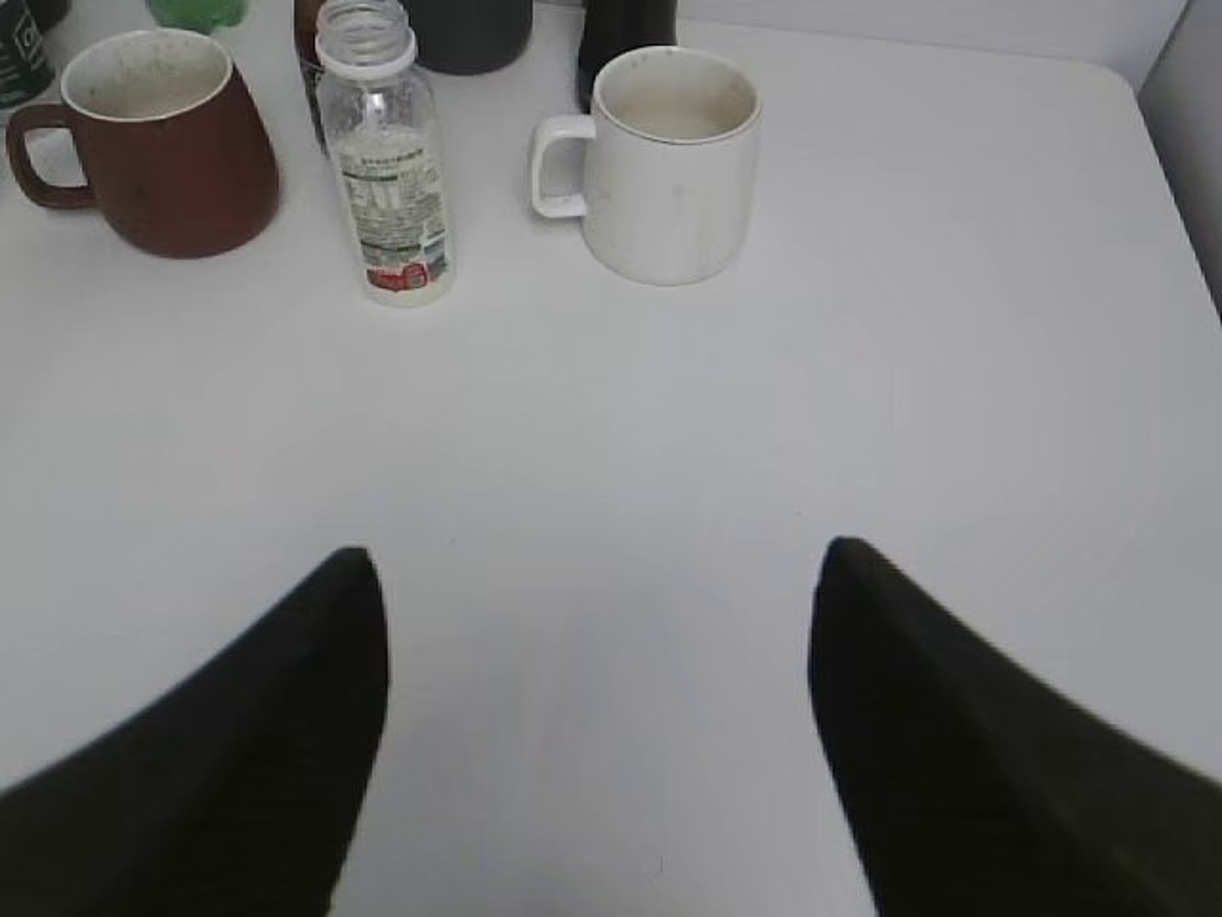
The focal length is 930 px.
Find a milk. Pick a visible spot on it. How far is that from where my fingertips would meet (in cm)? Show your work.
Where the fingertips would meet: at (606, 620), depth: about 12.1 cm
Milk: at (384, 153), depth: about 39.4 cm
Ahead = object depth - fingertip depth = 39.4 - 12.1 = 27.3 cm
Right of the fingertips: about -9.5 cm
Down from the fingertips: about -13.9 cm
Distance = sqrt(ahead^2 + right^2 + down^2) = sqrt(27.3^2 + (-9.5)^2 + (-13.9)^2) = 32.1 cm
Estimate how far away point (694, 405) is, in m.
0.44
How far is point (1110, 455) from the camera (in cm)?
42.9
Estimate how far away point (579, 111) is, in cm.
57.4
